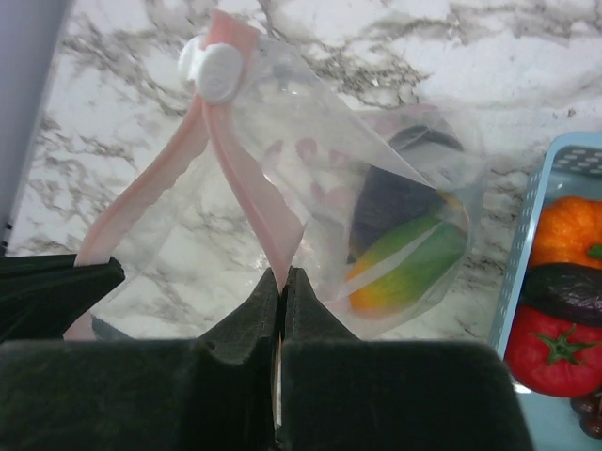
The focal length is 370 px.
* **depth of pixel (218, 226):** 18 inches
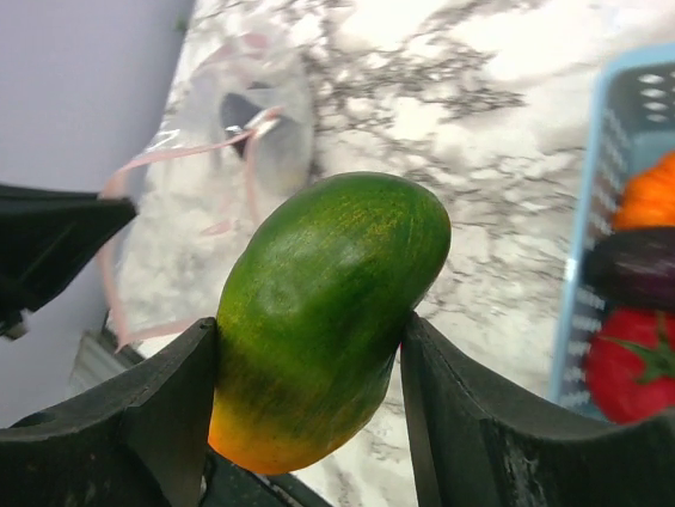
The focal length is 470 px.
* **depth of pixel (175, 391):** 4 inches
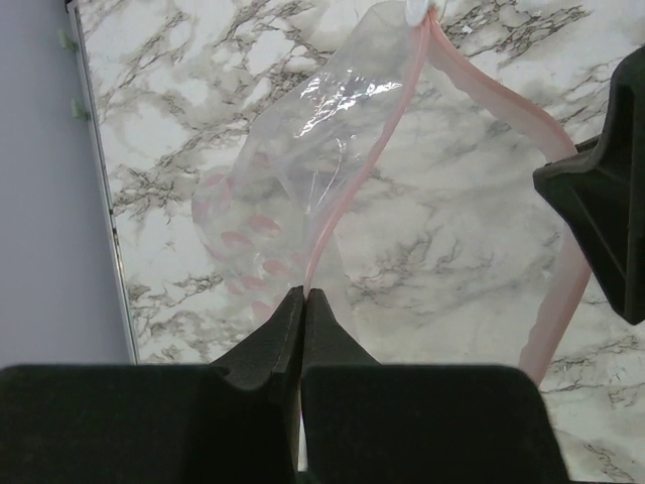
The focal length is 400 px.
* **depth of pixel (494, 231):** 14 inches
